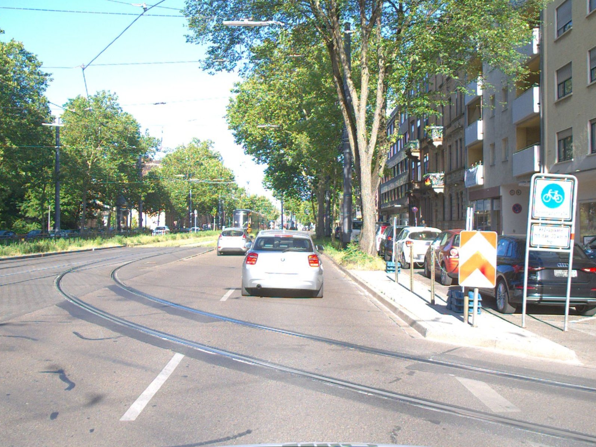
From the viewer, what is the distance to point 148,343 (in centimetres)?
756

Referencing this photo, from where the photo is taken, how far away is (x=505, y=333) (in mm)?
7854

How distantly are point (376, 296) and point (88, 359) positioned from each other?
7.45 m

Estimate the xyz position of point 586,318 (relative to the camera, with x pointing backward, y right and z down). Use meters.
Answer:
(-10.57, 5.08, 1.59)

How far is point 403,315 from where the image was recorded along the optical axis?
33.0ft

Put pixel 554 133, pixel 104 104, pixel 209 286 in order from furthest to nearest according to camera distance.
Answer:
pixel 104 104 > pixel 554 133 > pixel 209 286

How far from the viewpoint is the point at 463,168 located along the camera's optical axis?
43598 millimetres

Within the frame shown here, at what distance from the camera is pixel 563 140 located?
93.3ft

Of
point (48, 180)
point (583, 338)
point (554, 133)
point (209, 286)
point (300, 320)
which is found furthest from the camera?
point (48, 180)

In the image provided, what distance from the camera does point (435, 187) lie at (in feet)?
163

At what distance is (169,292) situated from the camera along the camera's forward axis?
43.5 ft

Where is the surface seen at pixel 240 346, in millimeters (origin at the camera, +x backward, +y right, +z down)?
(-7497, -721, 1465)

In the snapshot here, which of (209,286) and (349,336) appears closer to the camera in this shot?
(349,336)

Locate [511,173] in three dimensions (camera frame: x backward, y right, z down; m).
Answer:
(-33.89, 12.05, -2.72)

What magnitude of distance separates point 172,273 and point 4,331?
33.7 ft

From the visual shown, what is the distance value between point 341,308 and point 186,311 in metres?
2.76

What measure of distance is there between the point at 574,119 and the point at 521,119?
5951mm

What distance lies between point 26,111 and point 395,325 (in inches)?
1792

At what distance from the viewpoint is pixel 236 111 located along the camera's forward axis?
5205 centimetres

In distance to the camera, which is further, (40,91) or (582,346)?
(40,91)

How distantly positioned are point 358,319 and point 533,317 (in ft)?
10.2

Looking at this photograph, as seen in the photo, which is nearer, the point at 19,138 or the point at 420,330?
the point at 420,330

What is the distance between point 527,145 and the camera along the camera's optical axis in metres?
32.5
